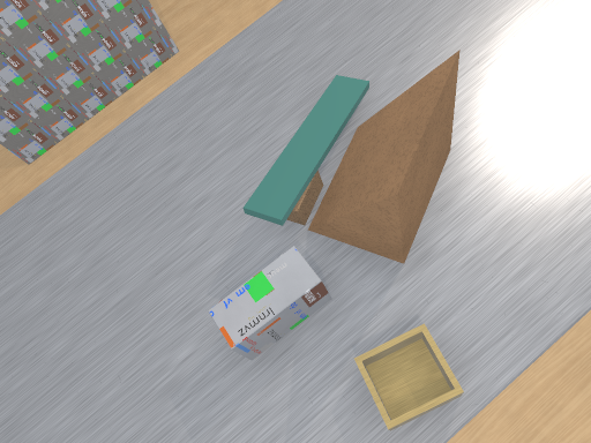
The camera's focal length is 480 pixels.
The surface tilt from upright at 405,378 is 90 deg.
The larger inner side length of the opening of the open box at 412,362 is 6 cm.
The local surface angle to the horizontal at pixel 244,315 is 0 deg.
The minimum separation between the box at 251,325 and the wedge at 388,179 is 4 cm.
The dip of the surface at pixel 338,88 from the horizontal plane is 14 deg.
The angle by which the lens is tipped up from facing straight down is 29 deg.
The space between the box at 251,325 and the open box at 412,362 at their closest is 7 cm.
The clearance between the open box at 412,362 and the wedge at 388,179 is 8 cm.
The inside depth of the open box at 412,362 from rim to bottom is 3 cm.
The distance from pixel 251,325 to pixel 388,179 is 20 cm.
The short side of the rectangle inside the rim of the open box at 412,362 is 6 cm.
